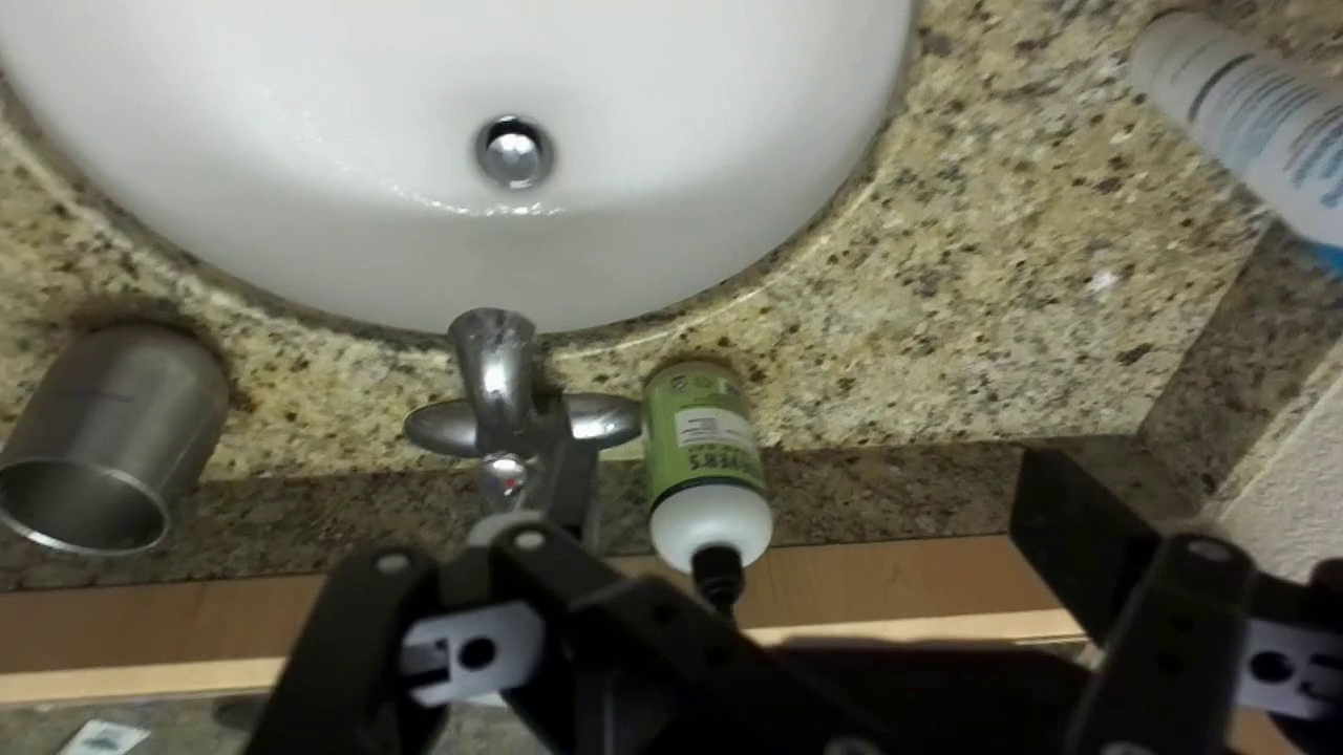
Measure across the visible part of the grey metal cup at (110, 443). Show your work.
Physical size ≈ 12.5 cm
Edges: (52, 547), (173, 331)
Size in the image = √((173 - 52)² + (547 - 331)²) = 248 px
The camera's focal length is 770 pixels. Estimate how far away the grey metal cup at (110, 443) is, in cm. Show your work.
Distance = focal length × physical size / size in the image = 770 × 12.5 / 248 = 38.8 cm
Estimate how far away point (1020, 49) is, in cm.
36.9
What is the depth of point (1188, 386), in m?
0.512
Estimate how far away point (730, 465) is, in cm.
41.7
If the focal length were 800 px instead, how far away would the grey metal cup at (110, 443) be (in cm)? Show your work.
Distance = focal length × physical size / size in the image = 800 × 12.5 / 248 = 40.3 cm
